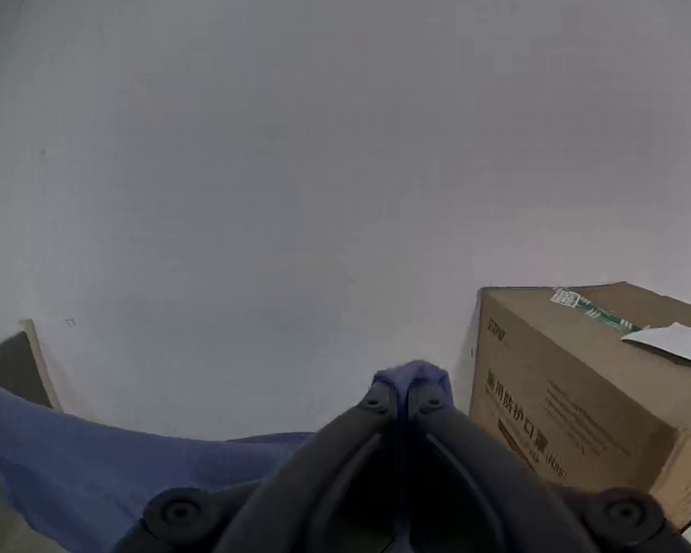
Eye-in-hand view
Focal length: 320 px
**Question:** camera to the surface at (538, 182) distance pls
Options: 15.3 in | 8.6 in | 27.2 in
**Answer:** 27.2 in

**Question:** The surface at (169, 214) or the surface at (569, 442): which one is nearer the camera?
Options: the surface at (169, 214) | the surface at (569, 442)
**Answer:** the surface at (569, 442)

**Question:** Tell me the distance from the viewpoint to the surface at (330, 363).
Options: 16.2 in | 31.7 in
**Answer:** 31.7 in

**Question:** Looking at this photo, what's the depth of the surface at (441, 275)?
Options: 15.0 in | 29.7 in
**Answer:** 29.7 in

**Question:** I need to know if the surface at (291, 54) is closer than 17 in to the camera.
Options: Yes | No
**Answer:** No

**Question:** How much distance separates the camera from the surface at (400, 267)?
Options: 14.9 in | 29.5 in | 41.4 in | 21.0 in
**Answer:** 29.5 in

**Question:** Any idea how far the surface at (291, 54) is from the surface at (538, 182)?
Options: 27.9 in | 97.8 in | 183.0 in | 52.2 in
**Answer:** 27.9 in

